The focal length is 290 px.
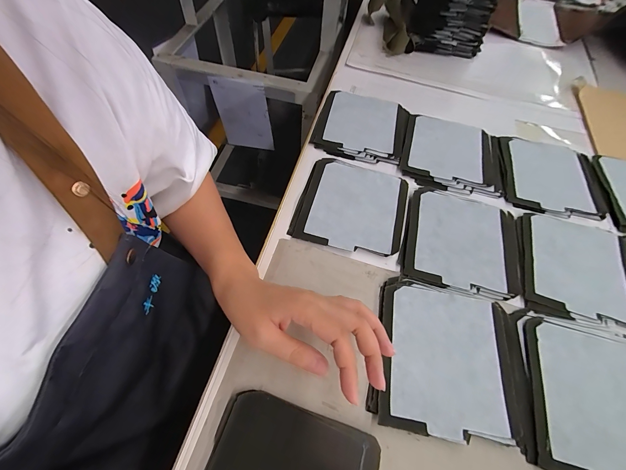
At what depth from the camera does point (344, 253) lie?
34.4 centimetres

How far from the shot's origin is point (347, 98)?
0.483 m

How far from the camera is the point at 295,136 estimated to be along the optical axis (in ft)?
4.053

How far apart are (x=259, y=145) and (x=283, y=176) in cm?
20.0

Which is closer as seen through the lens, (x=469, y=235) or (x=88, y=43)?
(x=88, y=43)

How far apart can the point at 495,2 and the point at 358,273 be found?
57.1cm

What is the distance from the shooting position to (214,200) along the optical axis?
0.369 metres

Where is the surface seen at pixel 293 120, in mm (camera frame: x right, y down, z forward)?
(-83, -475, 1205)

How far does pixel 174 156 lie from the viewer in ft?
0.889

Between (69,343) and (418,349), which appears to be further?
(418,349)

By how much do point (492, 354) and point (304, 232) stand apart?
23.8 cm

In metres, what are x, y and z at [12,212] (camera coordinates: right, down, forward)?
(-0.181, -0.013, 0.174)

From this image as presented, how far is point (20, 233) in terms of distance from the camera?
178mm

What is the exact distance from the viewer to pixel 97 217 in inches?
8.39

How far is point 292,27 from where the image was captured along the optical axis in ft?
4.327

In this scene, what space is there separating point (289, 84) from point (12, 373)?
2.228 feet

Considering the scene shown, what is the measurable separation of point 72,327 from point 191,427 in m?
0.129

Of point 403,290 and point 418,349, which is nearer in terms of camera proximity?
point 418,349

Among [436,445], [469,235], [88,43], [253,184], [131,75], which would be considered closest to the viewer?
[88,43]

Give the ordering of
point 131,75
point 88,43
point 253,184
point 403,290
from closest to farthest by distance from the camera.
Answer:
point 88,43 → point 131,75 → point 403,290 → point 253,184

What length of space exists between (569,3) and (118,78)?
109.0 centimetres

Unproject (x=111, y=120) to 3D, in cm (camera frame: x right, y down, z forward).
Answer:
(-14.7, -8.4, 21.1)

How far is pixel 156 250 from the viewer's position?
28.4 cm
